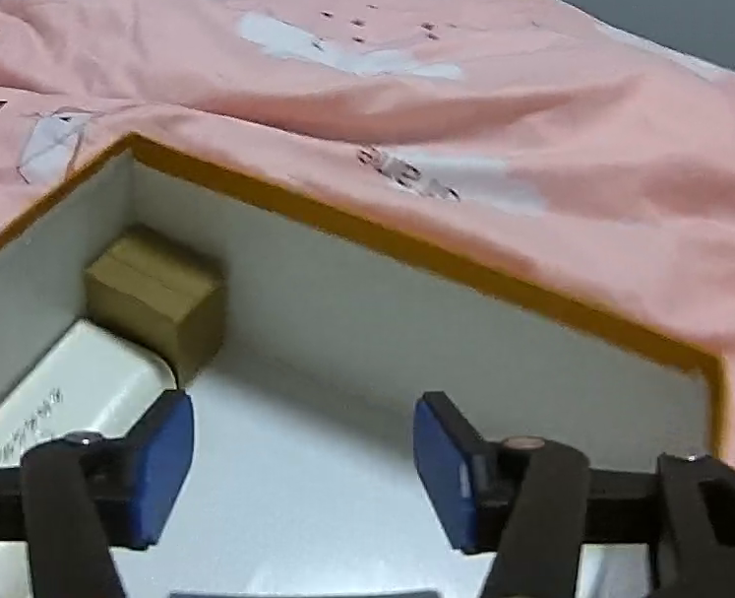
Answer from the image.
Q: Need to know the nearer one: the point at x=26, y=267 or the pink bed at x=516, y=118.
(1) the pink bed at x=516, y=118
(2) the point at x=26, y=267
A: 2
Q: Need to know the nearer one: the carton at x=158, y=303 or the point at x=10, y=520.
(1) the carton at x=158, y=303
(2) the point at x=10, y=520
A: 2
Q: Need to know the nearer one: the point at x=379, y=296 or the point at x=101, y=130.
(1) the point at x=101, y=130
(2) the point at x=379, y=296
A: 2
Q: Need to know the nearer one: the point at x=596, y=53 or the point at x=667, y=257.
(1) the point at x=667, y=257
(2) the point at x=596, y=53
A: 1
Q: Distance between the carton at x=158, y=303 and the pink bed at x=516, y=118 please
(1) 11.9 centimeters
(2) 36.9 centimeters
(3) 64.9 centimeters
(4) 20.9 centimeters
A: 2
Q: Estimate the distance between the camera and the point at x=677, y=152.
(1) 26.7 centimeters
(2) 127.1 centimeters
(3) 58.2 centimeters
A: 3
